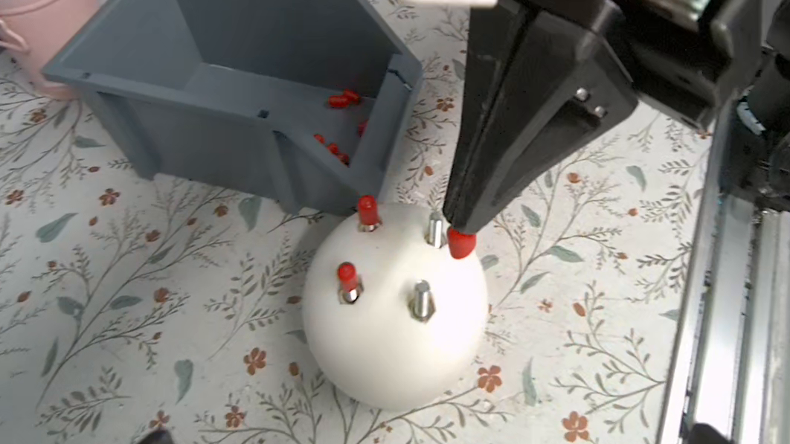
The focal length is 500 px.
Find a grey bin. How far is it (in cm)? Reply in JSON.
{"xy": [206, 64], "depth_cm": 52.9}
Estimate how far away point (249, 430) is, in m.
0.34
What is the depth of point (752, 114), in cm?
48.2
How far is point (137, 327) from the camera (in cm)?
37.6
